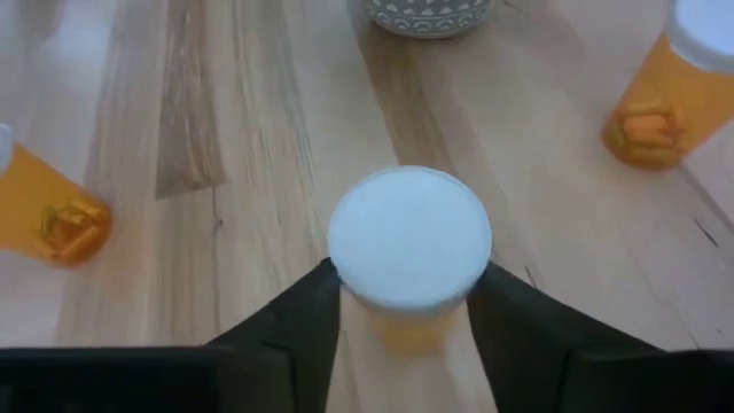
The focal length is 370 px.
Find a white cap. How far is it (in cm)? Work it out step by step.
Pixel: (408, 227)
Endpoints: (328, 239), (491, 239)
Size in pixels = 491 - 328 = 163 px
Real size ≈ 4.3 cm
Depth = focal length × real size / size in pixels = 370 × 4.3 / 163 = 9.8 cm
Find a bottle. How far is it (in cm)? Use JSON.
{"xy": [673, 109], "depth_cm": 15.2}
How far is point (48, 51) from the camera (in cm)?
27.6
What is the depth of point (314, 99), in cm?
22.3
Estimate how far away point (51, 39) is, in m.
0.284
